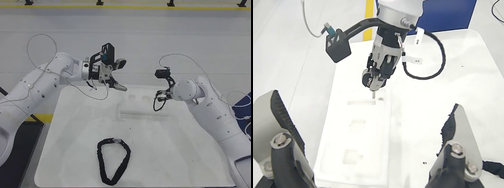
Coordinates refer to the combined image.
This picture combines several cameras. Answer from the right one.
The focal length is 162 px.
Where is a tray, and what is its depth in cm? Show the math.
Pixel: (339, 132)
Edge pixels: (325, 117), (389, 124)
Span in pixels = sqrt((389 - 325)**2 + (124 - 117)**2) = 64 px
Physical span ~ 20.1 cm
Distance from the camera = focal length * physical span / span in pixels = 162 * 20.1 / 64 = 50.9 cm
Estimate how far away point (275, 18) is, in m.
2.30
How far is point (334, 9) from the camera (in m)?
2.11
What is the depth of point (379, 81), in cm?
35.5
